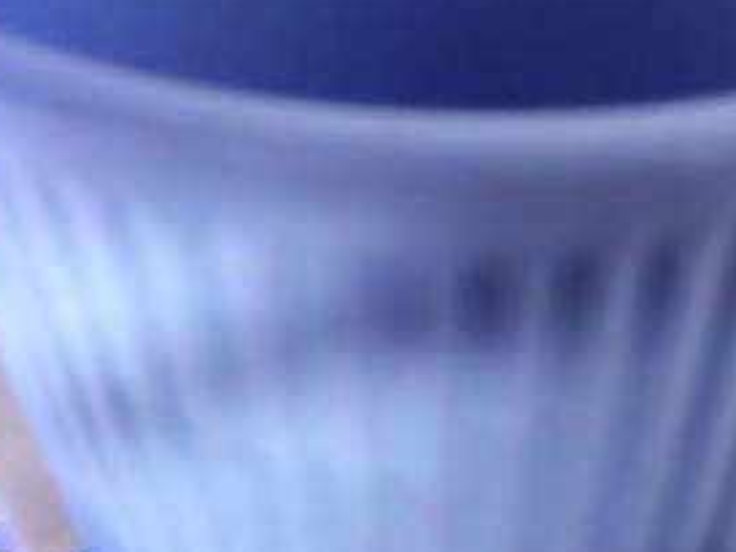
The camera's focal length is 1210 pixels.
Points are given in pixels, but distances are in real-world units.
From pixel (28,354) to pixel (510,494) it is 3.0cm.
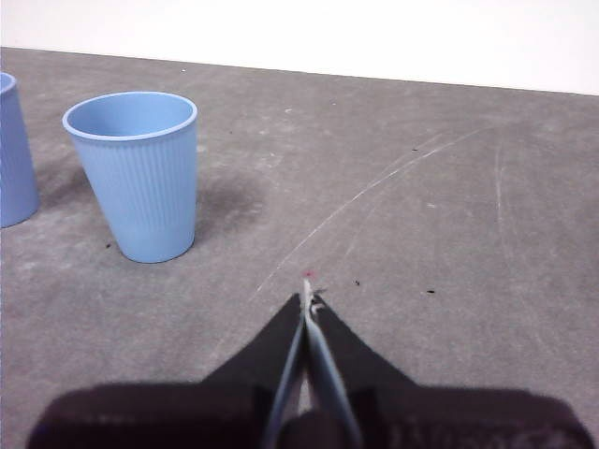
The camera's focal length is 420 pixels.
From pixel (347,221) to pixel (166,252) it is 15.2cm.
